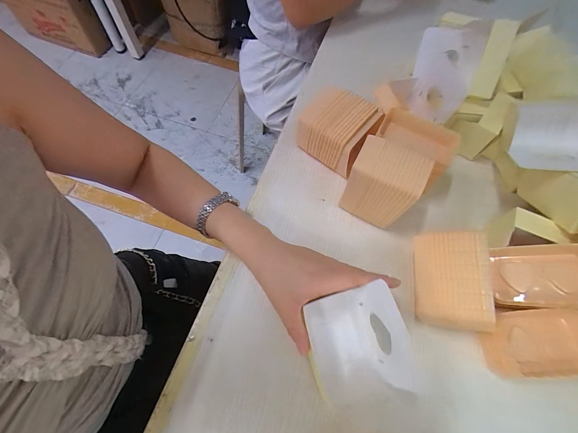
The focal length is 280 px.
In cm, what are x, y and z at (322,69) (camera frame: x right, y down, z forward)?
(8.2, -36.1, 68.6)

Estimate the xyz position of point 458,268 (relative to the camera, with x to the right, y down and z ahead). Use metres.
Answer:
(0.179, 0.055, 0.295)

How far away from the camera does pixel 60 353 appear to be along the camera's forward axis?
7.87 inches

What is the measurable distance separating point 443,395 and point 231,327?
0.821 feet

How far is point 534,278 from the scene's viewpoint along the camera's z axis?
323 millimetres

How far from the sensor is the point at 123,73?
1.541 meters

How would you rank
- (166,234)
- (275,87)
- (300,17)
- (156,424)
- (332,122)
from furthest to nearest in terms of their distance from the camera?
(166,234) → (275,87) → (300,17) → (332,122) → (156,424)

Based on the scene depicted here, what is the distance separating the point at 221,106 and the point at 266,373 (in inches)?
56.01

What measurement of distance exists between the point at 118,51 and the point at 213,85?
58.2 centimetres

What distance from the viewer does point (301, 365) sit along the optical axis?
0.310m

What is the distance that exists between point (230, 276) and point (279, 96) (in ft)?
1.834

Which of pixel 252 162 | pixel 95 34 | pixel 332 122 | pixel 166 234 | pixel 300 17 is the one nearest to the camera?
pixel 332 122

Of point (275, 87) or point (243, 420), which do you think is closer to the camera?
point (243, 420)

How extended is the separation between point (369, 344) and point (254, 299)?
0.460 ft

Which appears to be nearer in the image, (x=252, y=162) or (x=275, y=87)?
(x=275, y=87)

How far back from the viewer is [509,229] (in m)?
0.338

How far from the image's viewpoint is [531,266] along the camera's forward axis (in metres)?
0.327

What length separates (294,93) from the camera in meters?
0.724

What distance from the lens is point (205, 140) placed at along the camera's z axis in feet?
4.445

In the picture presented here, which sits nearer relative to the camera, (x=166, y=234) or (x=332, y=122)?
(x=332, y=122)

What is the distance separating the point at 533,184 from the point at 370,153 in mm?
223

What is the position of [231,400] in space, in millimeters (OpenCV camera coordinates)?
(-62, 197, 299)

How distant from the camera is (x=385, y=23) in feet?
2.006
